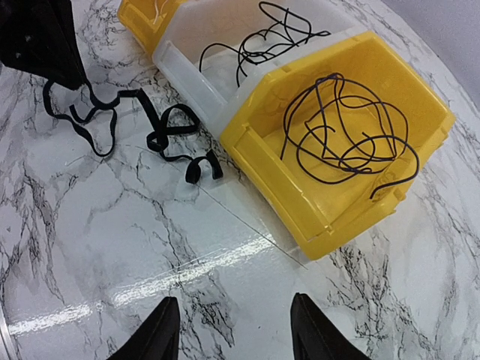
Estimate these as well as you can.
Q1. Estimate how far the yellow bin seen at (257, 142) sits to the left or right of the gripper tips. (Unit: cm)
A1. Right: 1.7 centimeters.

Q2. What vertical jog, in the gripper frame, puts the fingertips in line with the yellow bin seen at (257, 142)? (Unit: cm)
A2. Up: 3.0 centimeters.

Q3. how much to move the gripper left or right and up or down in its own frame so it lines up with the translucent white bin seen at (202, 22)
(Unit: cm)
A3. Left: 3.1 centimeters, up: 12.8 centimeters.

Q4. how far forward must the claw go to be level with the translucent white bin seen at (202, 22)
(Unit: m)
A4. 0.208 meters.

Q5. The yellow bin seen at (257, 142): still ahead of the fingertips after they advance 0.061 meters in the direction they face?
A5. Yes.

